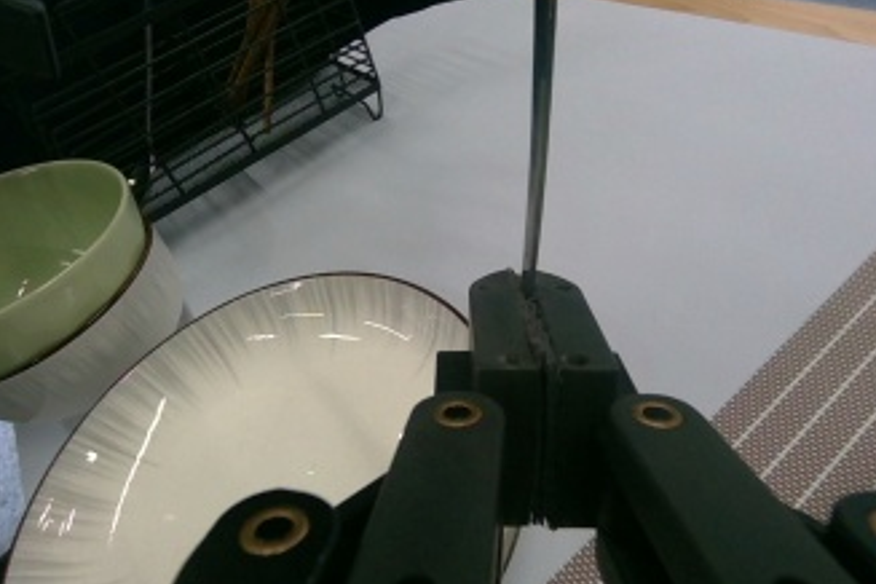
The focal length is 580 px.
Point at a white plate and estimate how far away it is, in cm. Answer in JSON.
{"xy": [263, 403], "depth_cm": 25.4}
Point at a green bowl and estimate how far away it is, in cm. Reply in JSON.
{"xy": [22, 247], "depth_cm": 30.4}
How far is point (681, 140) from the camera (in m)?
0.33
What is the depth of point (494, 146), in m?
0.37
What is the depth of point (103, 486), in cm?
22.8
